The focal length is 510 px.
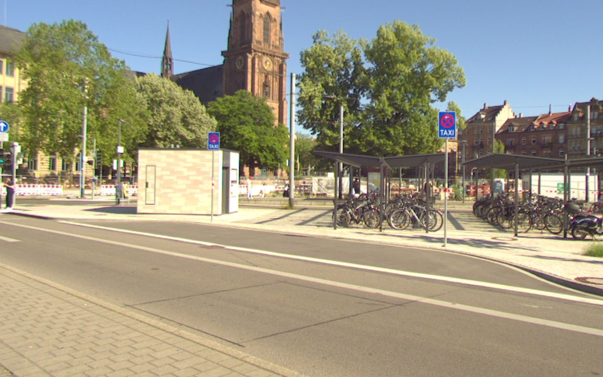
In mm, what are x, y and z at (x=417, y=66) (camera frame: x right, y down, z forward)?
(14053, -14286, 60376)

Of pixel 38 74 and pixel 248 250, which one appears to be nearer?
pixel 248 250

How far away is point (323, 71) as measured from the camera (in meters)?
68.5

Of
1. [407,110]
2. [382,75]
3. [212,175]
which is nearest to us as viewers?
[212,175]

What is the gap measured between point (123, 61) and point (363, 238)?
6138 cm

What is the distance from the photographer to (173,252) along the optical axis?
11532 millimetres

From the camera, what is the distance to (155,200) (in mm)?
23024

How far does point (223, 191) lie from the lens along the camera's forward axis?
23.9 metres

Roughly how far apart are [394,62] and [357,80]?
4906mm

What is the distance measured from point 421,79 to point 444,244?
165 ft

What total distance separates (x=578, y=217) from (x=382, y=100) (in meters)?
43.2

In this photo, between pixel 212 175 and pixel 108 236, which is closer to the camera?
pixel 108 236

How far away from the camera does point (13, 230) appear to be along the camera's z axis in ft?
55.7

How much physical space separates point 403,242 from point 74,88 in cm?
6430

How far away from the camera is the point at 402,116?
206 feet

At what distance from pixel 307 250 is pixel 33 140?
60544 millimetres

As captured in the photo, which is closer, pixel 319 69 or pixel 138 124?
pixel 319 69

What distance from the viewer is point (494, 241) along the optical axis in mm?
14438

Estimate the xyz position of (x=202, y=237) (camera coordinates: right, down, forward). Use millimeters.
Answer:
(-2780, 1329, 14923)

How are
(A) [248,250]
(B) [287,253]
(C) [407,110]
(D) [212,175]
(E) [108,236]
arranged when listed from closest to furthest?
1. (B) [287,253]
2. (A) [248,250]
3. (E) [108,236]
4. (D) [212,175]
5. (C) [407,110]

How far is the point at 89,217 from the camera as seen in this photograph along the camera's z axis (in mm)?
22509

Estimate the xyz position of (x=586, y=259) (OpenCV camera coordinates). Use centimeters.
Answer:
(609, 149, 1052)

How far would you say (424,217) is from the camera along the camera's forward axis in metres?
16.7
